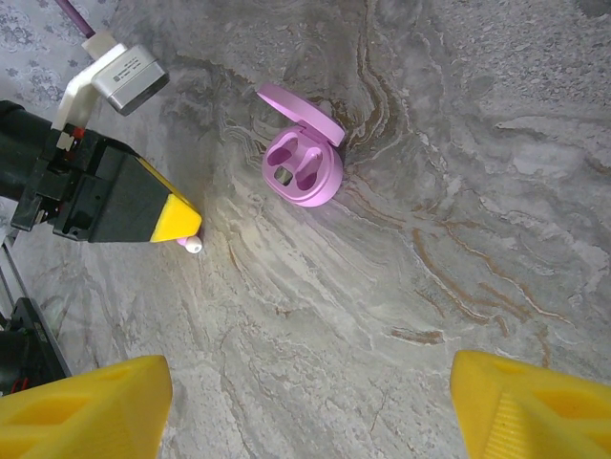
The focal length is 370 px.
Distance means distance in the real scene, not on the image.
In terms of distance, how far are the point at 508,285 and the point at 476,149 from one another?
64 millimetres

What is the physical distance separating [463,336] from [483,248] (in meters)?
0.038

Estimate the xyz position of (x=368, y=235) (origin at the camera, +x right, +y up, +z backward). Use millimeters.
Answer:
(33, -3, -197)

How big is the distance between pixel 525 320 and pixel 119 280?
0.330 metres

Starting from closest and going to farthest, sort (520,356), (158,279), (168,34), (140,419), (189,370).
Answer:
1. (140,419)
2. (520,356)
3. (189,370)
4. (158,279)
5. (168,34)

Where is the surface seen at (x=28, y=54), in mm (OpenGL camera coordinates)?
(-434, 274, -575)

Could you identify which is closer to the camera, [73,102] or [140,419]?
[140,419]

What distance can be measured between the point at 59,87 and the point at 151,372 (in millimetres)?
702

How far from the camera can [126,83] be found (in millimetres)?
230

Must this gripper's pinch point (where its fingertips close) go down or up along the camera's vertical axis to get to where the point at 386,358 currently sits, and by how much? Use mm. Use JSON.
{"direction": "down", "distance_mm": 24}

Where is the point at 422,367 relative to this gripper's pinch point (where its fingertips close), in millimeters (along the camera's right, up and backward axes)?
(50, -25, -69)

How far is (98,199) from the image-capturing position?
0.747ft

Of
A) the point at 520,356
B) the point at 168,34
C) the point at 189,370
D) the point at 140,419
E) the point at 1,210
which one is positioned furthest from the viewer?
the point at 1,210

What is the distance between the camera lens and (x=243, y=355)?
22.8 cm

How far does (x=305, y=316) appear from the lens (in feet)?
0.683

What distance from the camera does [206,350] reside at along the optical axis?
0.249 metres

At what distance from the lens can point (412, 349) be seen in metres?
0.167

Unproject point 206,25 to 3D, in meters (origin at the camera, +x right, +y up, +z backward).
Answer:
(-0.103, 0.210, -0.380)

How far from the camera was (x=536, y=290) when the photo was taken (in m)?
0.144

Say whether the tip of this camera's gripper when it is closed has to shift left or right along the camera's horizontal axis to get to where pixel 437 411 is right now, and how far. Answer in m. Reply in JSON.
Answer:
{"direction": "right", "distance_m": 0.053}

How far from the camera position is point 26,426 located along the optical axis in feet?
0.199

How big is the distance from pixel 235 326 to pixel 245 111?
166mm

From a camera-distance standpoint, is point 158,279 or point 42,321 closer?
point 158,279

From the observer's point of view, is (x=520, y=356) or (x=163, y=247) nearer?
(x=520, y=356)

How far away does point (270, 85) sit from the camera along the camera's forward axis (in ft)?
0.644

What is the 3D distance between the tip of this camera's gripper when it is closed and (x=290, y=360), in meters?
0.119

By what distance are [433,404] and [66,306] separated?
404 millimetres
